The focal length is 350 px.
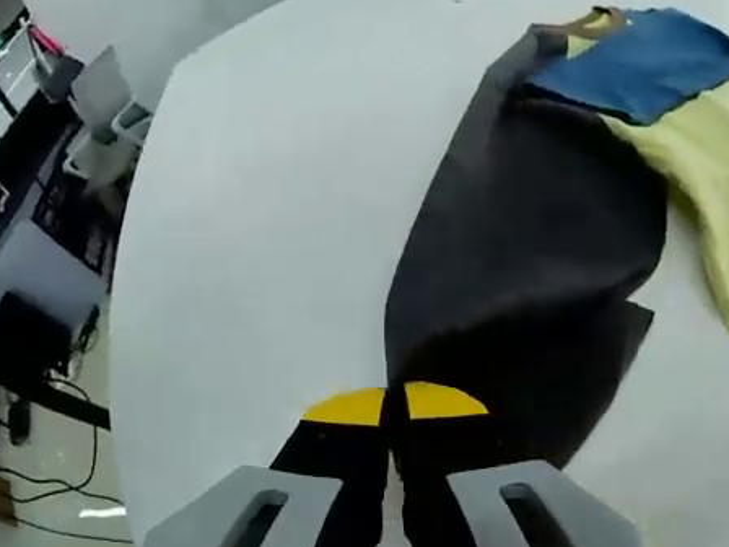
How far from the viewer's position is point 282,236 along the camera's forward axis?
0.22 meters

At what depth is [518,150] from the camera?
0.17 metres

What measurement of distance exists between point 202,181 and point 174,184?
0.165 feet

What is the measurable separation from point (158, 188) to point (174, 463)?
0.942 ft

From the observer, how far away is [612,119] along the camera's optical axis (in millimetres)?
147

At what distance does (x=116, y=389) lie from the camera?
0.20 m

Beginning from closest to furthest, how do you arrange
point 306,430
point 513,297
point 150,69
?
point 306,430
point 513,297
point 150,69

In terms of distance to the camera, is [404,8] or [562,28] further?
[404,8]

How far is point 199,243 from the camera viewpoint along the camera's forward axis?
0.25 metres

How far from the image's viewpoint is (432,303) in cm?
14.5

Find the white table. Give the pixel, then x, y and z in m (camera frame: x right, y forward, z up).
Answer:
[280, 166], at (-0.067, 0.257, 0.082)

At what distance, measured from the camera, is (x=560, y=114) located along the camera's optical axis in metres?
0.17

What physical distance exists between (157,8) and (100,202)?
1.34 metres

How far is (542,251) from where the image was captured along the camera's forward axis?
14.0 cm

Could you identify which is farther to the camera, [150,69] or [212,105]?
[150,69]

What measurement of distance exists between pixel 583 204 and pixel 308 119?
0.23 m

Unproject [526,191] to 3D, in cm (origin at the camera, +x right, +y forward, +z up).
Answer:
(8.2, 15.8, 4.0)

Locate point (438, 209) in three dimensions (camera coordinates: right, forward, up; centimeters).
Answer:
(3.8, 17.2, 3.3)
